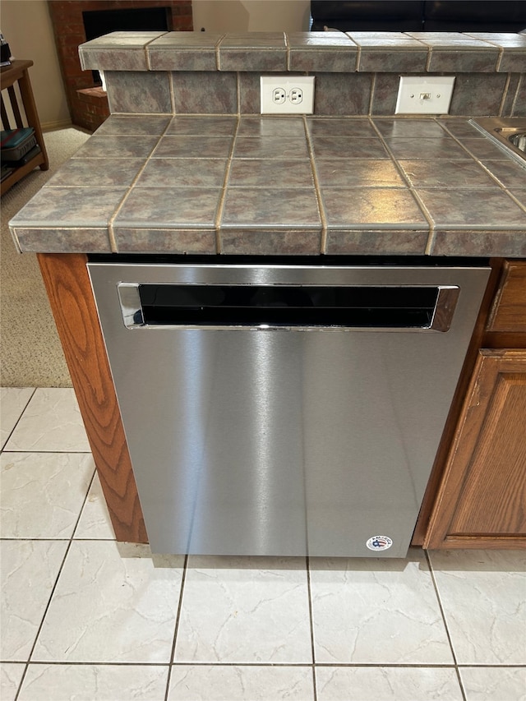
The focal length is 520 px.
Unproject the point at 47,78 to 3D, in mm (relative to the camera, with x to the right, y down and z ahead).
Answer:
(-1770, -2232, 4305)

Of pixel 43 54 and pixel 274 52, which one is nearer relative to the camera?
pixel 274 52

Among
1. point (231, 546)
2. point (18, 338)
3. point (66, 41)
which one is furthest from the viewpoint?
point (66, 41)

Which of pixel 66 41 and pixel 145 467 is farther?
pixel 66 41

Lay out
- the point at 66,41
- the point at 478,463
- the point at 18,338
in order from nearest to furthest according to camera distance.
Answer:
1. the point at 478,463
2. the point at 18,338
3. the point at 66,41

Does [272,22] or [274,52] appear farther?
[272,22]

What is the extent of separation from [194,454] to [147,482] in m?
0.14

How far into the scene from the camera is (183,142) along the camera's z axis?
1.10 m

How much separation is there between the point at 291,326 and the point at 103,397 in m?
0.40

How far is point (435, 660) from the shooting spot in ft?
3.78

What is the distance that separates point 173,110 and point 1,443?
1146 mm

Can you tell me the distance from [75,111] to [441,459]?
4.51 meters

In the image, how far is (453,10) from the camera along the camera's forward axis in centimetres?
412

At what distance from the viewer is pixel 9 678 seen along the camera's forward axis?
1.12 metres

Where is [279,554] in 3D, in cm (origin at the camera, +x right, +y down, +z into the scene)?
(4, 49, 126)

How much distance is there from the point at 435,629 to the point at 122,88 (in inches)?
57.2

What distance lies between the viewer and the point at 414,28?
13.6ft

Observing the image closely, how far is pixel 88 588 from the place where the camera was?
1.28 m

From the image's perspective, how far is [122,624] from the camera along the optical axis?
3.99 feet

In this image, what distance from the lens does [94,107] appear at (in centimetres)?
409

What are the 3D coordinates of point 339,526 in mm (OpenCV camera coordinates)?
(173, 399, 1191)

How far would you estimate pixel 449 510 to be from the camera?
114cm

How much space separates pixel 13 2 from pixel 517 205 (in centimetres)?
446
